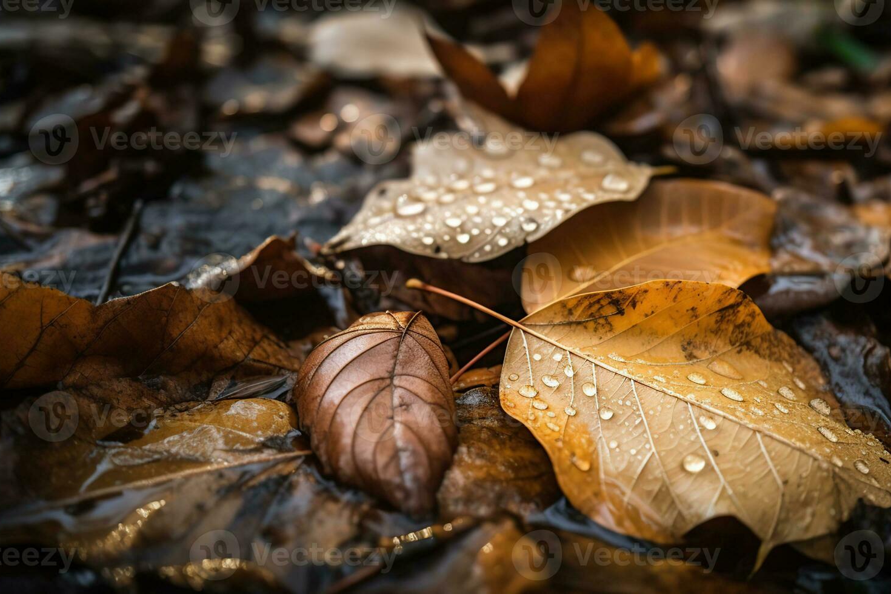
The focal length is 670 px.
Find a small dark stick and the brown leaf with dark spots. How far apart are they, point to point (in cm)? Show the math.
Small dark stick: at (120, 250), depth ≈ 16.1 cm
Brown leaf with dark spots: at (382, 407), depth ≈ 11.4 cm
Difference in the image plane ≈ 7.7 cm
Depth difference = 16.1 - 11.4 = 4.7 cm
Total distance = √(difference in the image plane² + depth difference²) = √(7.7² + 4.7²) = 9.0 cm
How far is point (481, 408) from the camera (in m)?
0.13
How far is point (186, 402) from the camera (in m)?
0.13
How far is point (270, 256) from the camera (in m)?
0.14
